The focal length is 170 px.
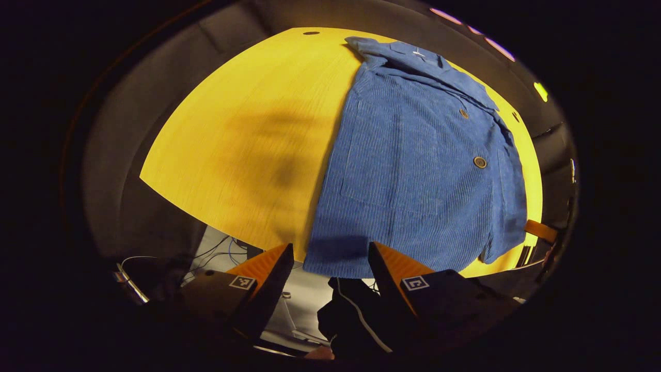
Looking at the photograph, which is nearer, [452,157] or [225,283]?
[225,283]

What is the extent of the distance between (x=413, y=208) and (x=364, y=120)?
0.121 m

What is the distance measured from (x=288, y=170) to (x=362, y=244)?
0.110m

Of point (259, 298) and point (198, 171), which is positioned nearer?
point (259, 298)

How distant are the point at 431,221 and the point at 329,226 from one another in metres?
0.105

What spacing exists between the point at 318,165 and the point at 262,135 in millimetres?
83

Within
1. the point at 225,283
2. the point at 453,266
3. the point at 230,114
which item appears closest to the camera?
the point at 225,283

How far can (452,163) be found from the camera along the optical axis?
0.161 metres

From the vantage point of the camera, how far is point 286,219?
0.503ft

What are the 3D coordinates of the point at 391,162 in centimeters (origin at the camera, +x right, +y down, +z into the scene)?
(6.3, -3.3, 15.9)

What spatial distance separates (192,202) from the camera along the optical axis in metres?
0.155

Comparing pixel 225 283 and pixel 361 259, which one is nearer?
pixel 225 283

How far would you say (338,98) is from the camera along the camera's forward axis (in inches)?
7.30

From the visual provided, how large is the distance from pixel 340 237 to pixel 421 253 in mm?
88

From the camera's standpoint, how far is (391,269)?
0.299 feet

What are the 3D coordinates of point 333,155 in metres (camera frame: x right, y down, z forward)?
(0.003, -0.040, 0.159)

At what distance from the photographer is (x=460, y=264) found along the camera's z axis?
0.130m

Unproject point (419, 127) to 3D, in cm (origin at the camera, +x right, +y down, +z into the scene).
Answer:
(11.1, -8.9, 17.0)

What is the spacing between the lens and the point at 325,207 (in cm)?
15.0

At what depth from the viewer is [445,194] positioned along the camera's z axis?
0.152 m

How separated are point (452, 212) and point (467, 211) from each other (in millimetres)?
27

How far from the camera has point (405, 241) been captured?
0.459 ft

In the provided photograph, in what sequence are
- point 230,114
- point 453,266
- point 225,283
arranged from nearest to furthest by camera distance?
point 225,283, point 453,266, point 230,114
